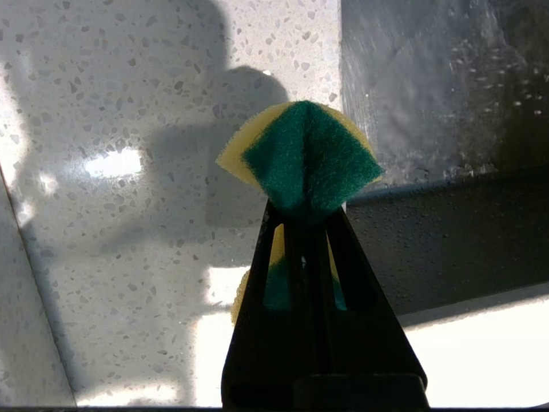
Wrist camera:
Work out whether the spot at (485, 376) or the spot at (22, 60) is the more distant one. Answer: spot at (485, 376)
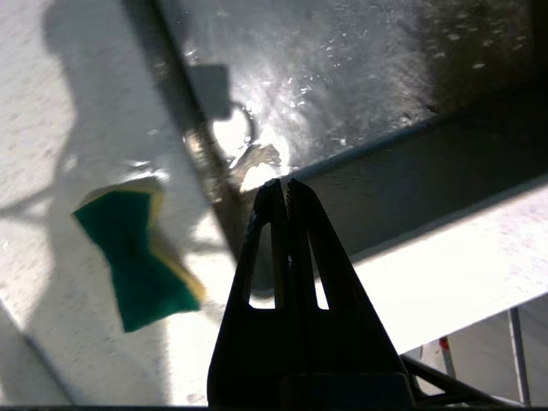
Work out whether the spot at (172, 19) or the spot at (37, 77) is the more distant one. Answer: spot at (172, 19)
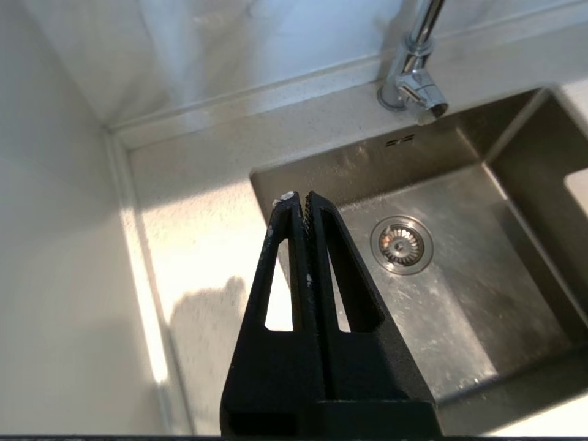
Work out whether the spot at (489, 250) or the spot at (524, 380) is the more distant one. Answer: spot at (489, 250)
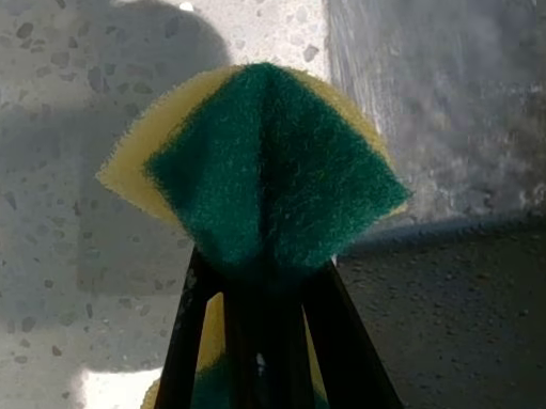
Work out whether the spot at (525, 379) or the spot at (521, 31) is the more distant one. Answer: spot at (521, 31)
